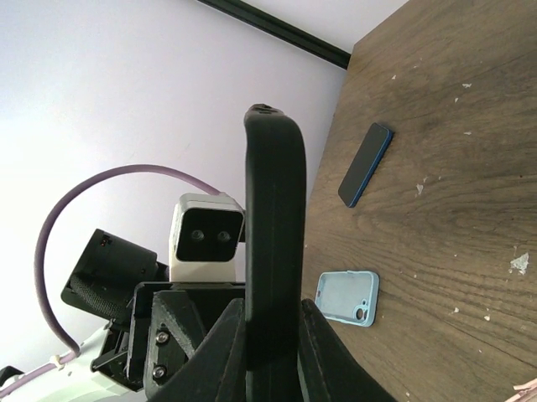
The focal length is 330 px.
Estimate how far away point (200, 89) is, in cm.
75.2
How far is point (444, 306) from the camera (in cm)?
34.4
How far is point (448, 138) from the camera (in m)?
0.410
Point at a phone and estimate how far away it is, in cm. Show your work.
Location: (375, 142)
Edges: (344, 202), (384, 127)
Apparent span = sqrt((384 - 344)^2 + (202 - 127)^2) = 85 px
Actual span: about 14.5 cm
Distance = focal length * actual span / apparent span = 330 * 14.5 / 85 = 56.3 cm
